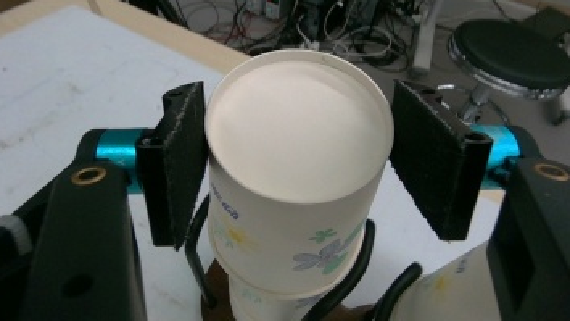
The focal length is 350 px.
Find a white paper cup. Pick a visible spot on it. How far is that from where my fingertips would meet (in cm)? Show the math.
Where the fingertips would meet: at (297, 147), depth ≈ 11.2 cm
White paper cup: at (300, 123), depth ≈ 10.0 cm
Ahead = object depth - fingertip depth = 10.0 - 11.2 = -1.2 cm
Right of the fingertips ≈ 0.0 cm
Down from the fingertips ≈ -0.8 cm
Straight-line distance = sqrt(ahead^2 + right^2 + down^2) = sqrt((-1.2)^2 + 0.0^2 + (-0.8)^2) = 1.4 cm
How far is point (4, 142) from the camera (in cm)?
36.3
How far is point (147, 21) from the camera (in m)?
0.56
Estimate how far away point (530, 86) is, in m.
0.85
